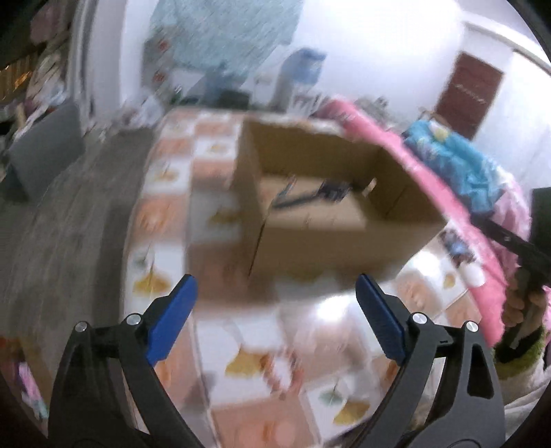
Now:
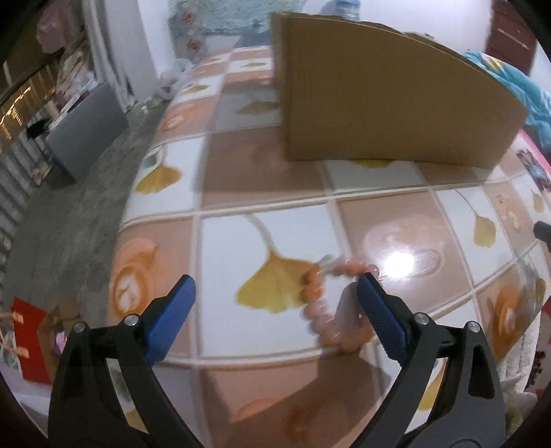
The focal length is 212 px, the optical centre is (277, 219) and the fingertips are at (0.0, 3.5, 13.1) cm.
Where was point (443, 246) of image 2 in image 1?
[347, 338]
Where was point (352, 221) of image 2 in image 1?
[290, 325]
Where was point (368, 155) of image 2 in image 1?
[305, 274]
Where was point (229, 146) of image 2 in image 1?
[204, 262]
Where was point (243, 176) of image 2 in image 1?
[218, 291]
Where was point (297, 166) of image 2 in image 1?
[254, 285]
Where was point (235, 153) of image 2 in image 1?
[210, 269]
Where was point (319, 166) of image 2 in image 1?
[270, 284]
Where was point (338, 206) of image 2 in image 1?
[281, 315]
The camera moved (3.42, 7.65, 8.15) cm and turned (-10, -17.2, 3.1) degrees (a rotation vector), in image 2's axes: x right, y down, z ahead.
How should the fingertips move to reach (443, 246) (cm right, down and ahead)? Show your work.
In image 1: (347, 338)
Lens distortion: too large to triangulate
Depth by eye ≈ 12.4 cm
Right of the camera ≈ 12.7 cm
Down from the camera ≈ 2.0 cm
Offset = (right, down, depth) − fingertips = (12.7, 2.0, 12.4) − (0.0, 3.5, 13.1) = (12.7, -1.5, -0.7) cm
Would closing now pinch that exact spot? no
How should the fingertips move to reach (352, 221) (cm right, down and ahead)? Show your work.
In image 1: (290, 325)
Lens distortion: too large to triangulate
Depth by eye ≈ 13.9 cm
Right of the camera ≈ 5.1 cm
Down from the camera ≈ 0.1 cm
Offset = (right, down, depth) − fingertips = (5.1, 0.1, 13.9) − (0.0, 3.5, 13.1) = (5.1, -3.4, 0.8) cm
Would closing now pinch that exact spot? no
